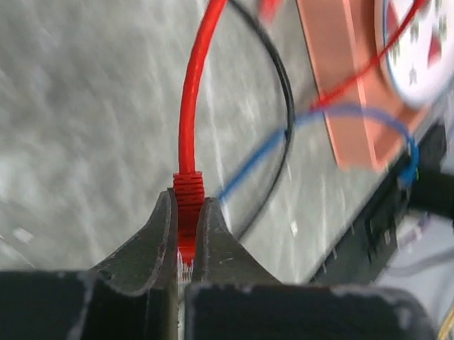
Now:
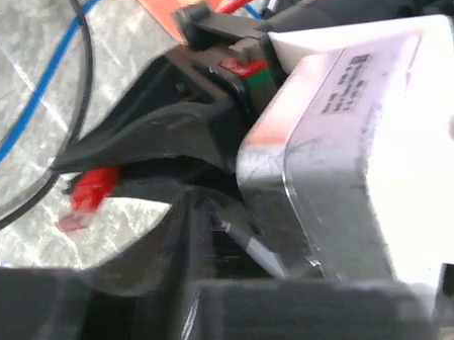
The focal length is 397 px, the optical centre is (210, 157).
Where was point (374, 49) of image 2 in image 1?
out of view
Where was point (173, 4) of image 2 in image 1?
[359, 139]
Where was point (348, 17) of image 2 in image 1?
out of view
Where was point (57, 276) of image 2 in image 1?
on the gripper
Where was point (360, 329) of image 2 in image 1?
on the gripper
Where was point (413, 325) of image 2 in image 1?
on the gripper
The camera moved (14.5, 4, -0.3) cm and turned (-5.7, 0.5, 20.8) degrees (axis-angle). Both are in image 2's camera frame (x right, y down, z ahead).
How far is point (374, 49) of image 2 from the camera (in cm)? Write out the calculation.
Same point in image 1: out of view, so can't triangulate
Depth by eye ≈ 8.5 cm
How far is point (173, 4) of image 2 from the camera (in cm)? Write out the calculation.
Same point in image 1: (359, 139)
Lens distortion: small
With the camera's turn undone = (359, 139) rotated by (5.7, -0.5, -20.8) degrees = (334, 48)
Parallax in x = 334 - 173 = 161 px
Pixels from centre = 334 - 210 = 124 px
Depth = (focal length * move right - pixels from centre * move ahead) / parallax = (397 * 14.5 - 124 * (-0.3)) / 161 = (5756.5 - (-37.2)) / 161 = 5793.7 / 161 = 36.0 cm
